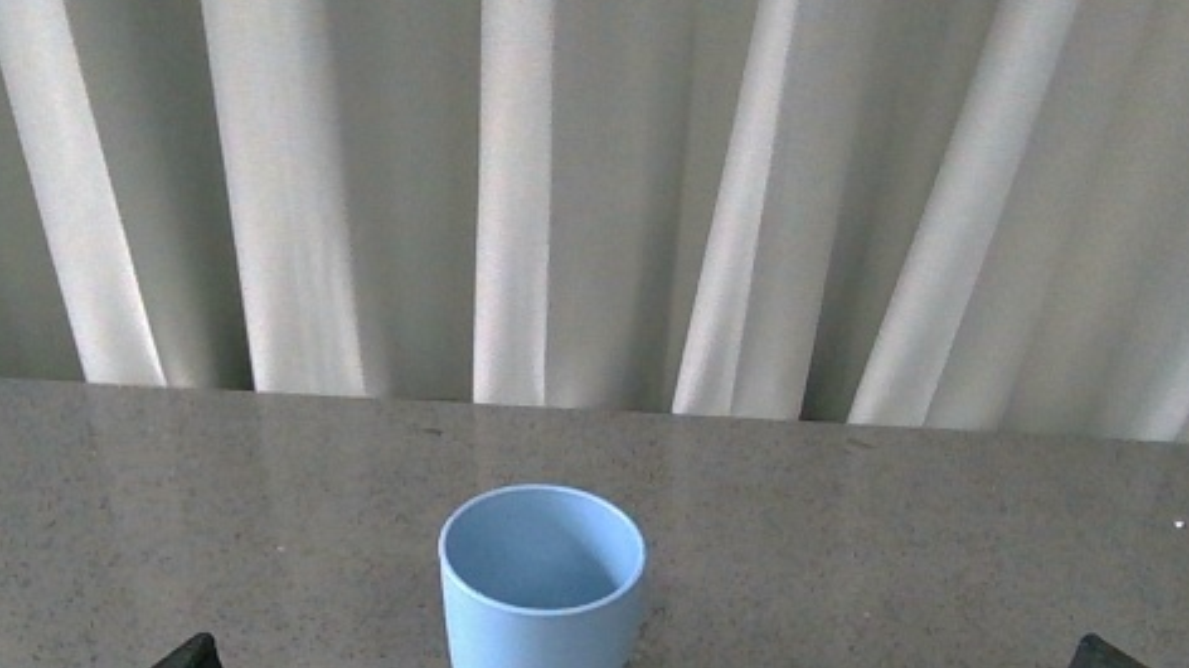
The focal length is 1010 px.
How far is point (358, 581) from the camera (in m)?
0.52
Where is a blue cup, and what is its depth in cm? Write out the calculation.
Location: (542, 626)
Opposite edges: (447, 632), (636, 632)
Span in pixels = 636 - 447 = 189 px
Real span ≈ 7.0 cm
Depth = focal length × real span / span in pixels = 1010 × 7.0 / 189 = 37.4 cm
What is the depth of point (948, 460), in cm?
64.2
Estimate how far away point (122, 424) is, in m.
0.65
